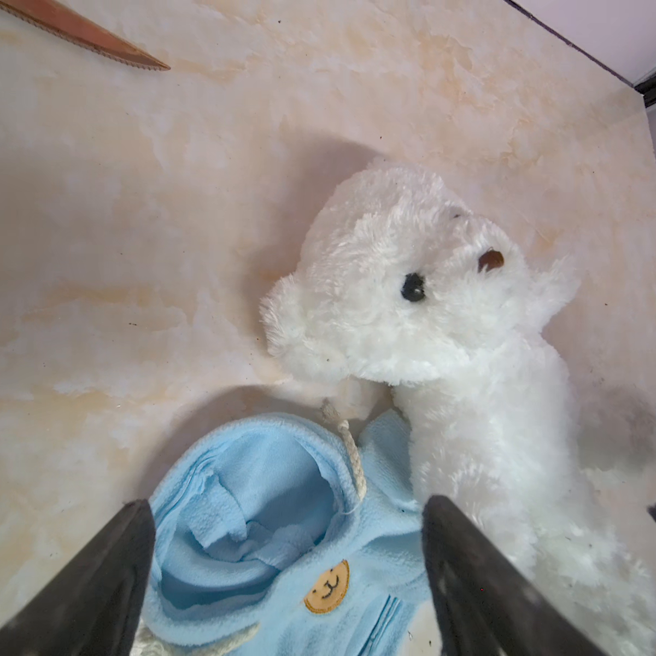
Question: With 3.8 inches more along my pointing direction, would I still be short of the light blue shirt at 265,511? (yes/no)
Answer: No

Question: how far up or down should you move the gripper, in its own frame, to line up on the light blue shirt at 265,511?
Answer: Down by 3.8 inches

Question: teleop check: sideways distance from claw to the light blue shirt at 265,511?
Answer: Left by 0.3 inches

